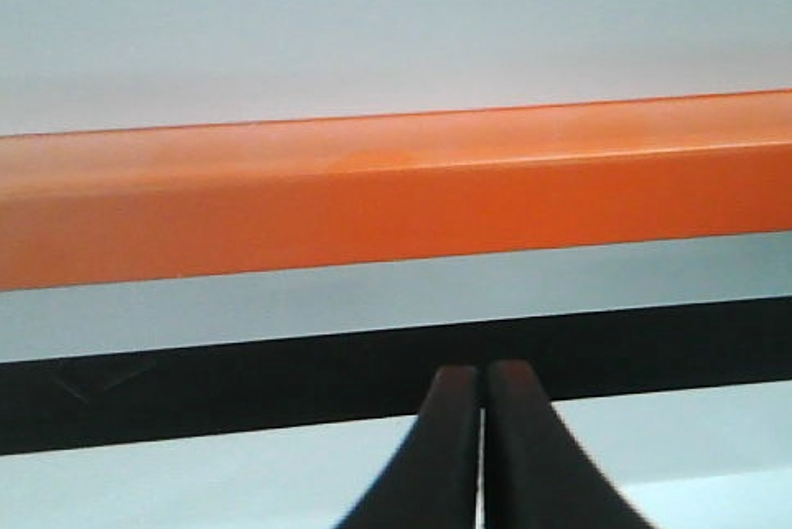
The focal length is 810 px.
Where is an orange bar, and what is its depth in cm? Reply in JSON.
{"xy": [101, 206], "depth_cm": 16.2}
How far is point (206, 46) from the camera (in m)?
0.168
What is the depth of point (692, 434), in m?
0.230
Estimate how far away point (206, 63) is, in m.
0.170
